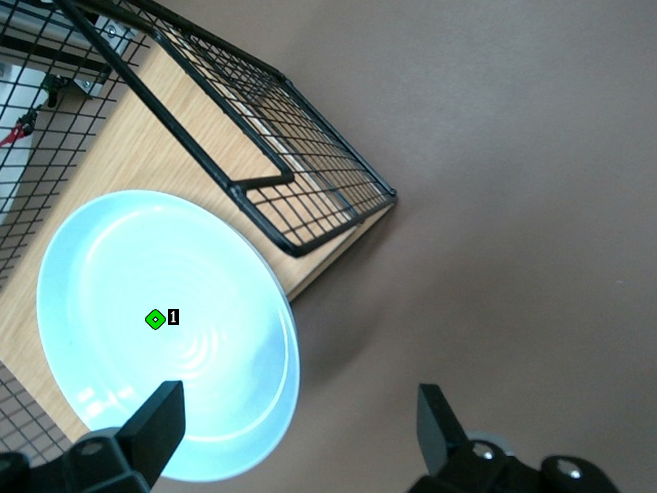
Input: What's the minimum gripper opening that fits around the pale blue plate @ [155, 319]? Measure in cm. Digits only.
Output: 18.0
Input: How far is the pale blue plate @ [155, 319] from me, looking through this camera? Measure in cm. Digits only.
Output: 25.0
